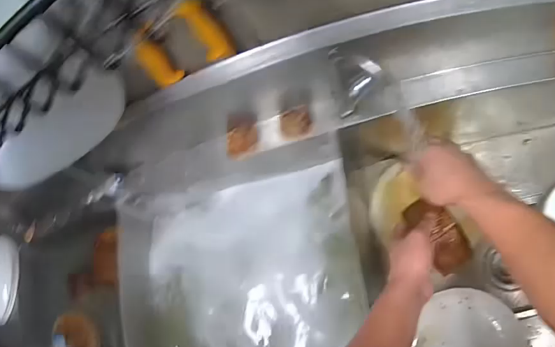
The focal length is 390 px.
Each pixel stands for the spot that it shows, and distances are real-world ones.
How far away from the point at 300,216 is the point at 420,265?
0.345 meters

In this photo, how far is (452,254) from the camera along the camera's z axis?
0.514 metres

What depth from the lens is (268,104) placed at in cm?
72.6

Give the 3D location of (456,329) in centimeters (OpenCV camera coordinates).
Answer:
(29.4, 26.6, 57.7)

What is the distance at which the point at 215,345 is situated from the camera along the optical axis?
774mm

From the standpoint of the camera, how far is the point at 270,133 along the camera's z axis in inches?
28.72

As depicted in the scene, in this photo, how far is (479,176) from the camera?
437 mm

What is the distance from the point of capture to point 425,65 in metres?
0.604

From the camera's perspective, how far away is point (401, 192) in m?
0.788

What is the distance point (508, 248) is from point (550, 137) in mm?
477

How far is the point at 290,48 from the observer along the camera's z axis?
591 mm

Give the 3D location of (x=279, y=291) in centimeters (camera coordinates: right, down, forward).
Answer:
(-0.3, 23.1, 75.7)

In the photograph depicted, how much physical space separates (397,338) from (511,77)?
506 millimetres

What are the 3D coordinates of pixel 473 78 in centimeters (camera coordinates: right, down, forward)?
(33.0, -17.5, 61.0)

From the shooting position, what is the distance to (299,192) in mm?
786
